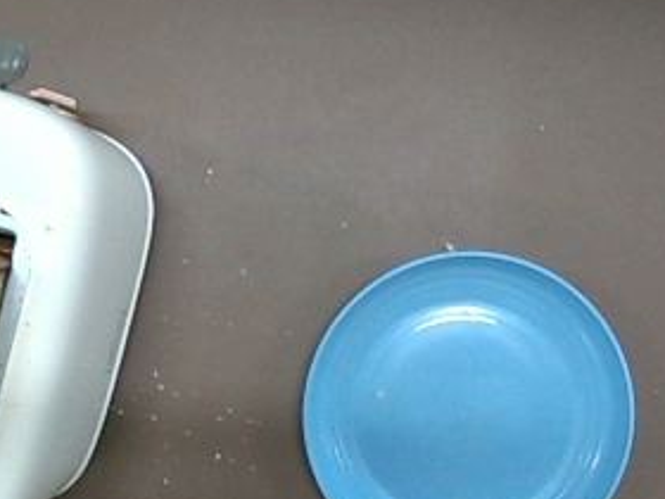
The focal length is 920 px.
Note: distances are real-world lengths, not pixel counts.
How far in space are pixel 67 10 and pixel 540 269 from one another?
32.8cm

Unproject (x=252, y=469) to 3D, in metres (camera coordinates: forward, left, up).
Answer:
(0.570, 0.050, -0.139)

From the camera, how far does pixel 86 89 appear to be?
570 millimetres

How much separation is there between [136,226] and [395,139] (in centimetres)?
17.1

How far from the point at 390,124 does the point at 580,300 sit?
0.16 m

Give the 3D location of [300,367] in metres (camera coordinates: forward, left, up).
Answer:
(0.573, 0.021, -0.074)

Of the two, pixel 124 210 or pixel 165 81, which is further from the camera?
pixel 165 81

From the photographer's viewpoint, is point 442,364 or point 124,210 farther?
point 442,364

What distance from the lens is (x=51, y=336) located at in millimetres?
410

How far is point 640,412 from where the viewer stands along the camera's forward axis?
58.1cm

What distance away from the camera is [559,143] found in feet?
1.91

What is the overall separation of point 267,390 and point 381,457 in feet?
0.27

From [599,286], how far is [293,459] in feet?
0.72

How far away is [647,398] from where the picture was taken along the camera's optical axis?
581 mm

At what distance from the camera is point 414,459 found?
1.861 ft

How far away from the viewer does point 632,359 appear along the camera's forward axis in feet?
1.91

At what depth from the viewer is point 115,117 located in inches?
22.46

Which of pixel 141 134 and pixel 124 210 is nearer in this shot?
pixel 124 210

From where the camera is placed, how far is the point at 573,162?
22.93 inches

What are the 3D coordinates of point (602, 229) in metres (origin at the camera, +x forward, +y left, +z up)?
(0.582, -0.167, 0.012)

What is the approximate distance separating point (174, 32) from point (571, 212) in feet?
0.88
